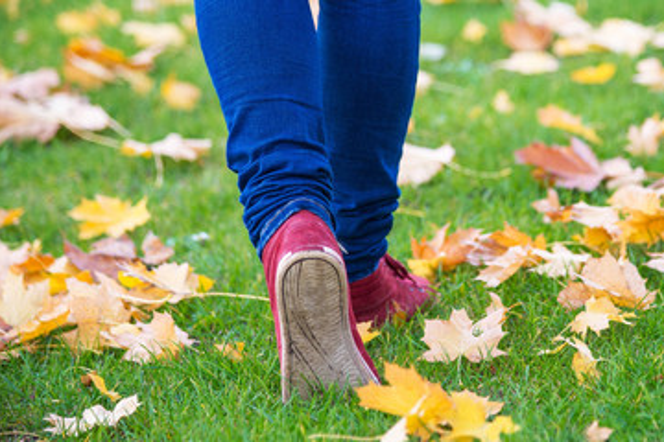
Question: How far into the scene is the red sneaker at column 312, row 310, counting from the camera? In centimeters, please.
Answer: 142

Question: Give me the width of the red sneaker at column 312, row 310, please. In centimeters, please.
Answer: 9

